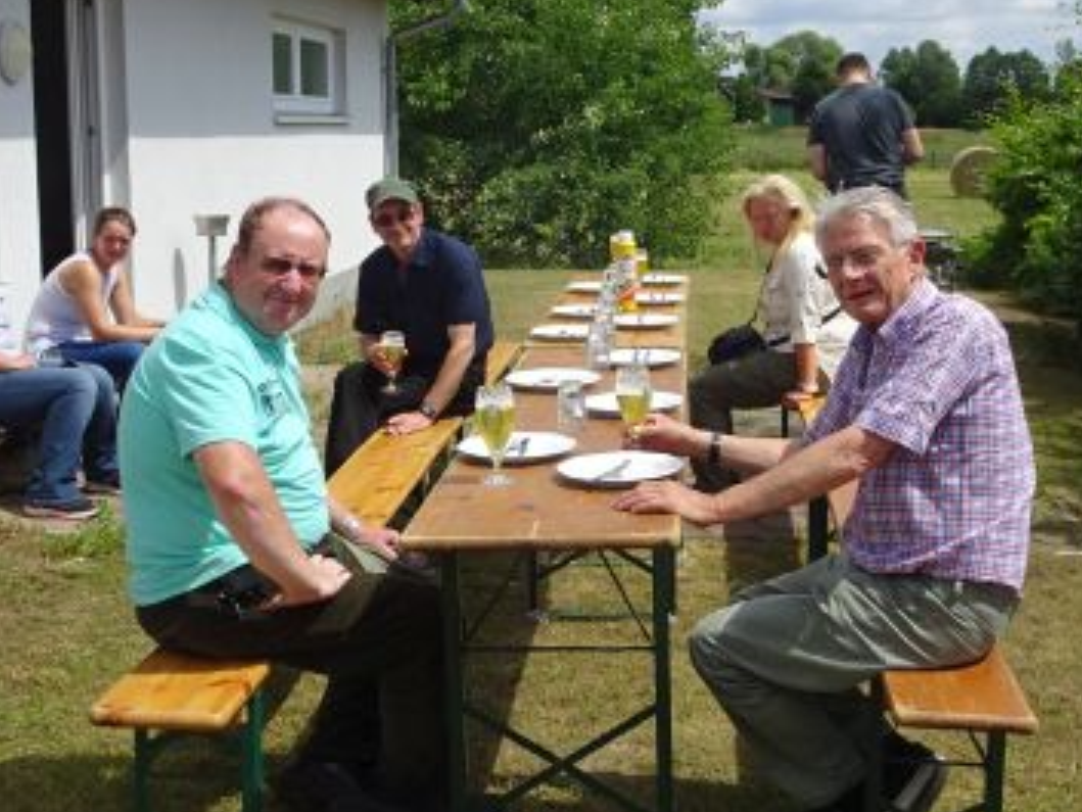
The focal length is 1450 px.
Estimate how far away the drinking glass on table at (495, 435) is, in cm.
351.9
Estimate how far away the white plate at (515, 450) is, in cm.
364.7
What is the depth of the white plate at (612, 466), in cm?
345.3
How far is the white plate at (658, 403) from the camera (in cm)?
418.9
